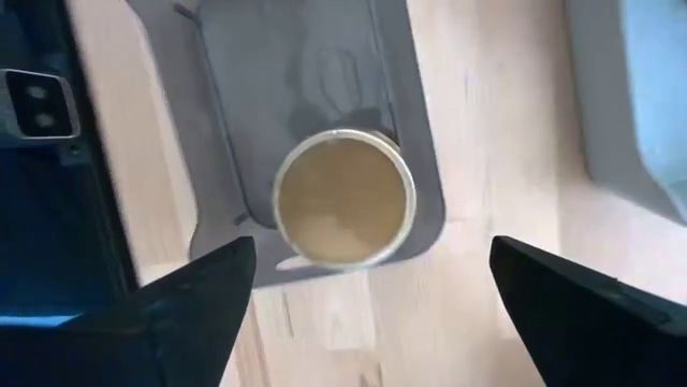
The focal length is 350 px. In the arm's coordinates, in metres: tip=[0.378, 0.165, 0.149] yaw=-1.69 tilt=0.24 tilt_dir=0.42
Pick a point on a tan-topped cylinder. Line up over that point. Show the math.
Tan-topped cylinder: pixel (344, 198)
Where the gripper would land: (379, 227)
Offset right in the image: about -0.014 m
Offset up in the image: about 0.011 m
Image right, in the arm's axes = (cos(yaw), sin(yaw)) = (cos(-1.69), sin(-1.69)) = (-0.119, -0.993)
Image up, in the arm's axes = (-sin(yaw), cos(yaw)) = (0.993, -0.119)
Move = offset right * image right + offset up * image up = -0.014 * (-0.119, -0.993) + 0.011 * (0.993, -0.119) = (0.013, 0.013) m
Goal = tip + move = (0.378, 0.165) + (0.013, 0.013) = (0.391, 0.178) m
Distance to move = sqrt(0.013^2 + 0.013^2) = 0.018 m
Lined up before the move (within 0.02 m)? 0.018 < 0.02, so yes
